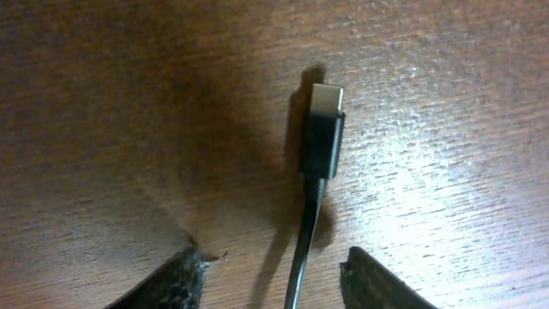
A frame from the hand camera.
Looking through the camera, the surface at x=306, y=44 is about 7.4 centimetres away.
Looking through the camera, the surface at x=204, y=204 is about 9.1 centimetres away.
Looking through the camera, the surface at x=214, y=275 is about 10.5 centimetres away.
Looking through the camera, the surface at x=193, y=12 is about 6.7 centimetres away.
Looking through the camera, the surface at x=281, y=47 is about 7.3 centimetres away.
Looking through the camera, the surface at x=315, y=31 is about 7.3 centimetres away.
